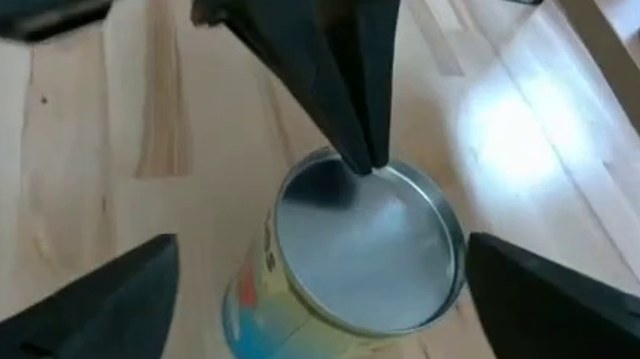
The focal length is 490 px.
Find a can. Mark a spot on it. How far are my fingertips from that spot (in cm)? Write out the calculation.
Where the fingertips would meet: at (334, 263), depth ≈ 10.9 cm
Can: at (349, 279), depth ≈ 15.1 cm
Ahead = object depth − fingertip depth = 15.1 − 10.9 = 4.2 cm
Right of the fingertips ≈ 0.8 cm
Down from the fingertips ≈ 1.2 cm
Total distance = √(ahead² + right² + down²) = √(4.2² + 0.8² + 1.2²) = 4.4 cm
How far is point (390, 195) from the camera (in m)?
0.171
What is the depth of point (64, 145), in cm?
25.3
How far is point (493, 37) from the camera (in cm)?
41.8
